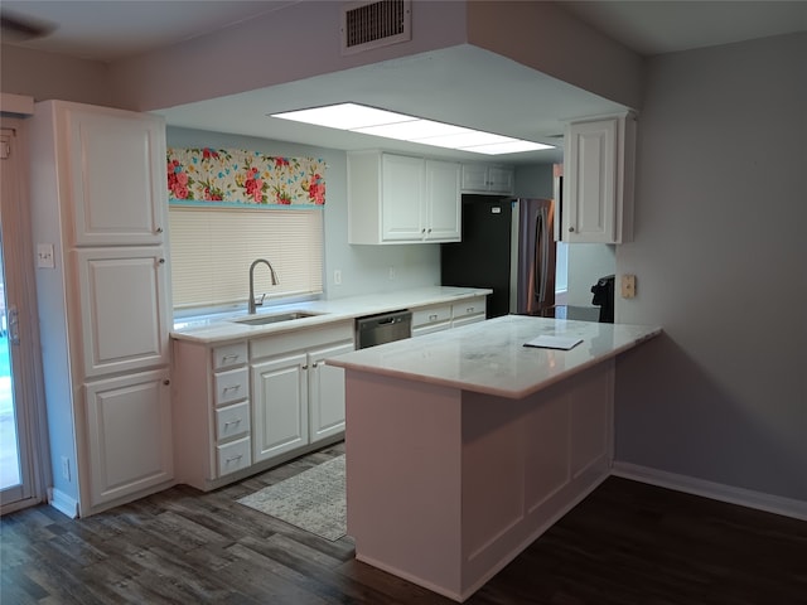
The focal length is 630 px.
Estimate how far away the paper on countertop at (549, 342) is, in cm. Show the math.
Endpoints: (527, 341), (579, 344)
Actual span: about 25.7 cm
Apparent span = sqrt((579 - 527)^2 + (344 - 341)^2) = 52 px
Distance = focal length * actual span / apparent span = 630 * 25.7 / 52 = 311.4 cm
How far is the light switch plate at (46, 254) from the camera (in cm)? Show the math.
Endpoints: (45, 243), (45, 268)
Actual span: about 12.8 cm
Apparent span = 268 - 243 = 25 px
Distance = focal length * actual span / apparent span = 630 * 12.8 / 25 = 322.6 cm
